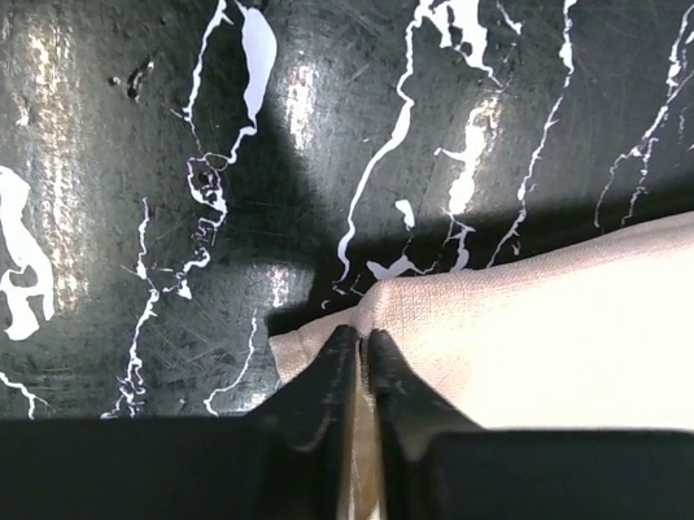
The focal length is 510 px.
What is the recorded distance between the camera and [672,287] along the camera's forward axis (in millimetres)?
196

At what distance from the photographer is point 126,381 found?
0.167 meters

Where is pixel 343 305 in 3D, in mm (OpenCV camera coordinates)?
(-1, 16, 175)

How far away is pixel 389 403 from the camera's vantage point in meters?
0.088

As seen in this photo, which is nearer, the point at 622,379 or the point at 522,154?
the point at 522,154

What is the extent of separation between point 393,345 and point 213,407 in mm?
84

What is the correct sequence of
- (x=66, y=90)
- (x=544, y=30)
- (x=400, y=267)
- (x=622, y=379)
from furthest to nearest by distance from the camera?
(x=622, y=379) > (x=400, y=267) > (x=544, y=30) > (x=66, y=90)

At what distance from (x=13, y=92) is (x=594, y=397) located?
24.3 centimetres

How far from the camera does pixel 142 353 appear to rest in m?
0.164

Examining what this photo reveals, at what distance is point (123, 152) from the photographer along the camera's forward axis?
134 millimetres

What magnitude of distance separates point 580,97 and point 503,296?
0.070m

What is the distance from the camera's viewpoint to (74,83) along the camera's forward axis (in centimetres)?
12.4

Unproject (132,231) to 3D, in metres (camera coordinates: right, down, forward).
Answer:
(-0.060, -0.008, 0.144)

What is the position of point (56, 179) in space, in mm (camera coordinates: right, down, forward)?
(-74, -21, 133)

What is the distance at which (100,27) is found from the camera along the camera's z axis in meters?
0.120

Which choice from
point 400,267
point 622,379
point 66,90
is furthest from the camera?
point 622,379

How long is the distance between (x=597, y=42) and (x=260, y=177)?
110mm

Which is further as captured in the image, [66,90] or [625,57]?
[625,57]

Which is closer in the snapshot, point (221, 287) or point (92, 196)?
point (92, 196)

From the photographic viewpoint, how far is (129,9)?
0.119m

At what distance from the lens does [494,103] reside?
153 mm

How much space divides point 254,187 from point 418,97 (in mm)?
54

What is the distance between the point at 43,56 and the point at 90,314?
0.071 m
